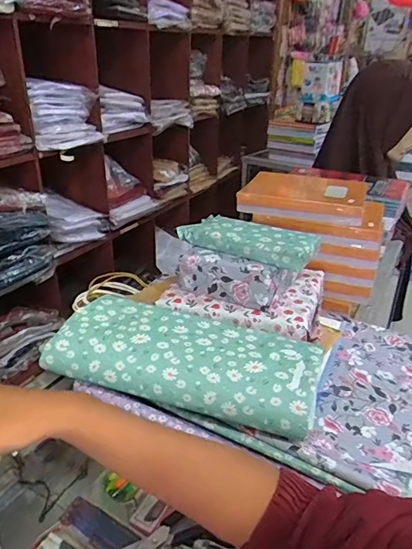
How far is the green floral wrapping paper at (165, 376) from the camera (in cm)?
54.5
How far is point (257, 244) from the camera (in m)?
0.63
